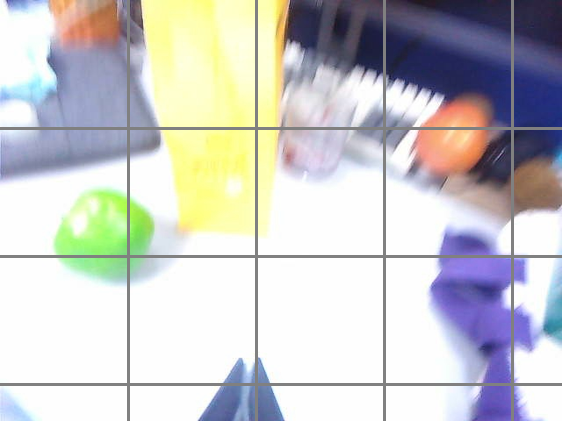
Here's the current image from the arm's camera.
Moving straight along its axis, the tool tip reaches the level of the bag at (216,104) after 23.2 centimetres.
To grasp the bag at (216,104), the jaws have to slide left.
